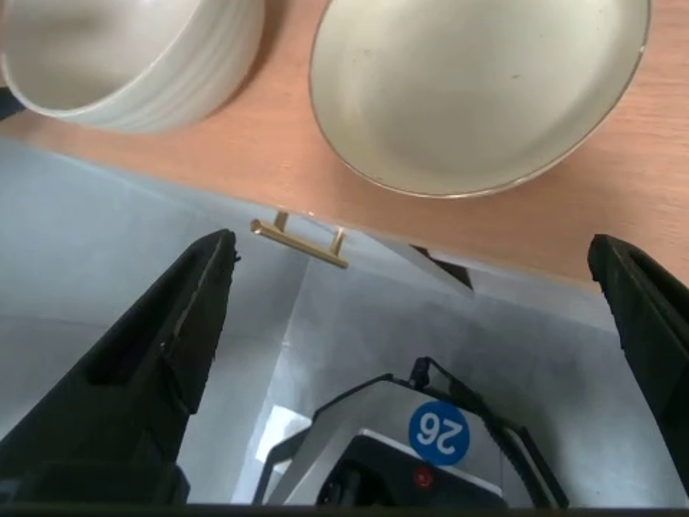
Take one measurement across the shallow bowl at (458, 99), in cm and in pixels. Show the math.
Real size ~ 13.1 cm
Edge pixels: (312, 99), (619, 99)
Apparent size = 619 - 312 = 307 px
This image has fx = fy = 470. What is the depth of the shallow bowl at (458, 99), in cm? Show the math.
Depth = focal length * real size / apparent size = 470 * 13.1 / 307 = 20.1 cm
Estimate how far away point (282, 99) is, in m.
0.260
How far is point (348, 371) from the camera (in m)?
1.029
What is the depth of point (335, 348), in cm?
104.6
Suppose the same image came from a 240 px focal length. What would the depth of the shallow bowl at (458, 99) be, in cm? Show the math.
Depth = focal length * real size / apparent size = 240 * 13.1 / 307 = 10.2 cm
